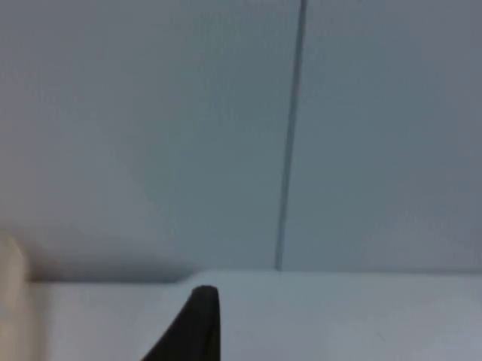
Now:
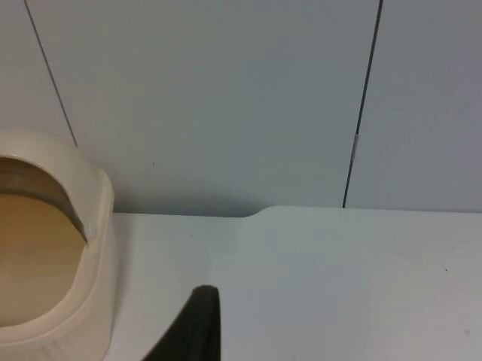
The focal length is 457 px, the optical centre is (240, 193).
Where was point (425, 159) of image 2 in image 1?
[351, 222]
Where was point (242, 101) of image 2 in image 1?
[169, 165]
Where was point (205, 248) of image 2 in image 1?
[131, 320]
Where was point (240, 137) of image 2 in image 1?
[168, 201]
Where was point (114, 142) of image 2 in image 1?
[30, 207]
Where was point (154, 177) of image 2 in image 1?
[76, 243]
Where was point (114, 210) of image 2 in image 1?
[32, 280]
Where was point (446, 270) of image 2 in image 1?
[377, 333]
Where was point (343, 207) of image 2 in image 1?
[277, 269]
